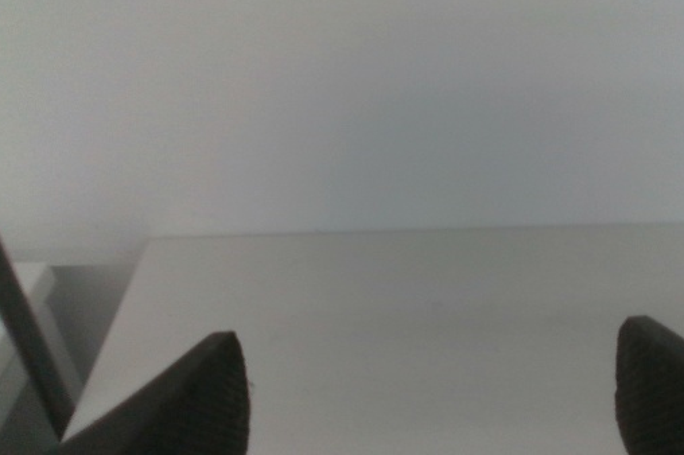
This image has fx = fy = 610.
Lining my fingers up with the thin dark bar at x=18, y=322 takes a sideways move of twenty-nine centimetres left.
The gripper's remaining advance to be level with the thin dark bar at x=18, y=322 is twenty-nine centimetres.
